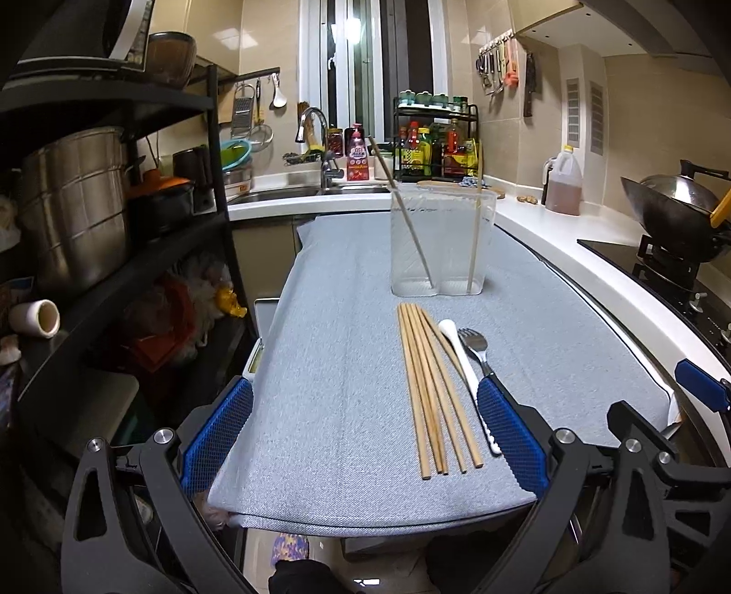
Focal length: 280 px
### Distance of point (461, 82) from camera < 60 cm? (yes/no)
No.

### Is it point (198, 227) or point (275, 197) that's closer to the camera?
Point (198, 227).

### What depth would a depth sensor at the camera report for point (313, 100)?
118.5 cm.

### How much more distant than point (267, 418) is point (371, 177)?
106.1 cm.

